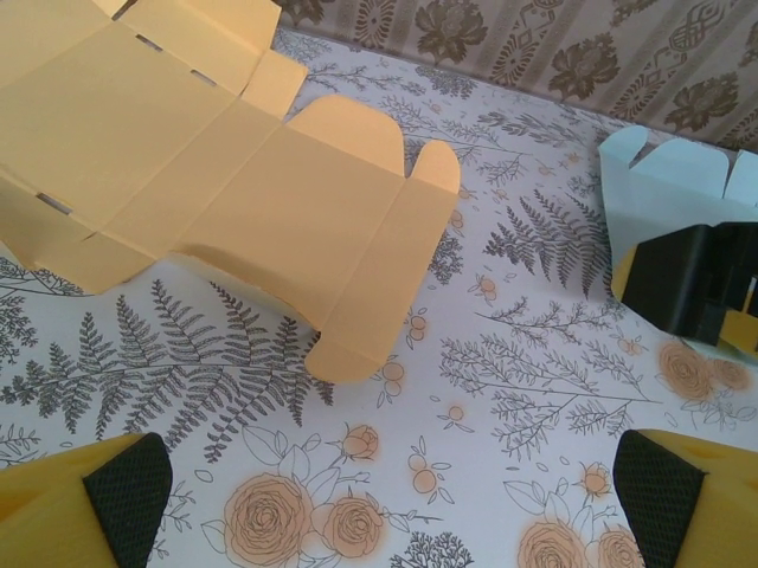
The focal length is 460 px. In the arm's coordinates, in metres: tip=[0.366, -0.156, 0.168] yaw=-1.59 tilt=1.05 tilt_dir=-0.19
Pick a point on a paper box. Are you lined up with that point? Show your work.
Paper box: pixel (148, 148)
Where the gripper would land if lowered straight down: (302, 524)
Offset right in the image: about -0.119 m
Offset up in the image: about 0.216 m
Image right, in the arm's axes = (cos(yaw), sin(yaw)) = (cos(-1.59), sin(-1.59)) = (-0.019, -1.000)
Image up, in the arm's axes = (-sin(yaw), cos(yaw)) = (1.000, -0.019)
Move = offset right * image right + offset up * image up = -0.119 * (-0.019, -1.000) + 0.216 * (1.000, -0.019) = (0.218, 0.115) m
New position = tip + move = (0.366, -0.156) + (0.218, 0.115) = (0.584, -0.041) m
Distance to move = sqrt(0.218^2 + 0.115^2) = 0.246 m
Lined up (within 0.02 m)? 0.246 >= 0.02, so no
